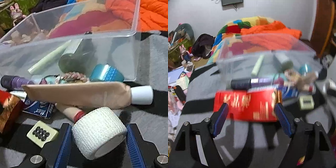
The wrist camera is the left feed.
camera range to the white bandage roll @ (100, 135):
11 centimetres.
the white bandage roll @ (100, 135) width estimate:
4 centimetres.
